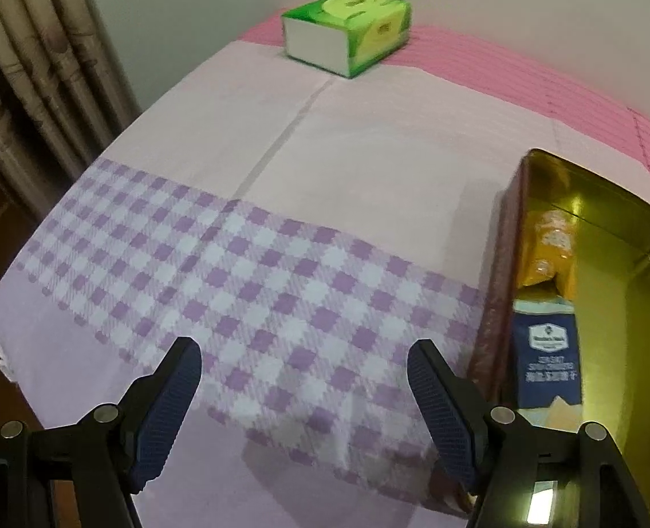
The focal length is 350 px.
Question: Find which of the blue cracker pack near [546, 354] and point [192, 244] lies farther from the camera.
(a) point [192, 244]
(b) the blue cracker pack near [546, 354]
Answer: a

Question: Does point [318, 264] lie beyond 400 millimetres of the camera?
(a) No
(b) Yes
Answer: a

Question: Is the distance from the camera to point [269, 76] greater than the distance to point [442, 479]?
(a) No
(b) Yes
Answer: b

Question: What distance separates point [363, 312] from the camera?
(a) 120 millimetres
(b) 208 millimetres
Answer: b

